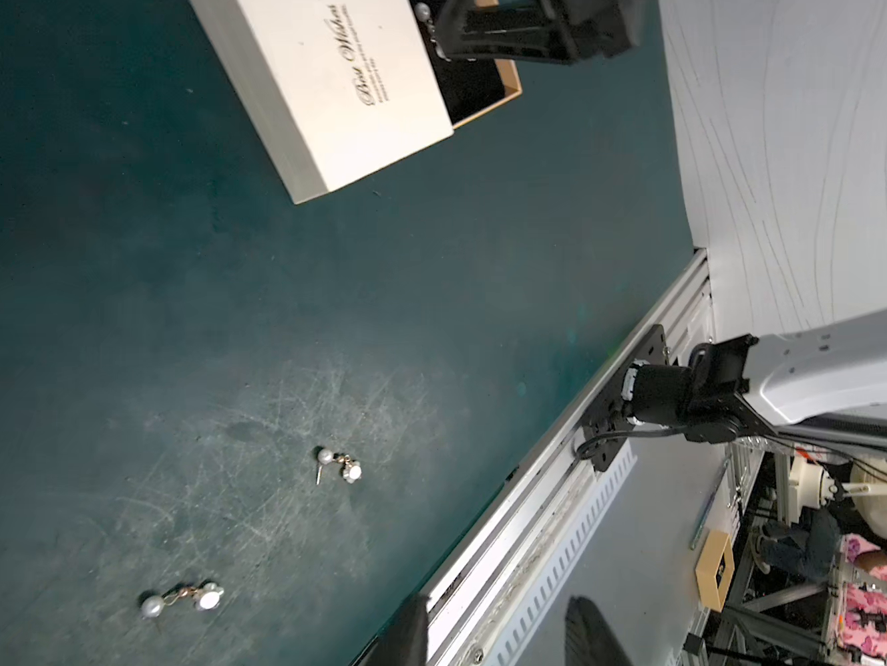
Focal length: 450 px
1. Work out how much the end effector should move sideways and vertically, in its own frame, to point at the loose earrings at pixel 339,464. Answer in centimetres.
9.1cm to the left, 7.3cm down.
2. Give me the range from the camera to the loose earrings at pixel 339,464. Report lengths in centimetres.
25.7cm.
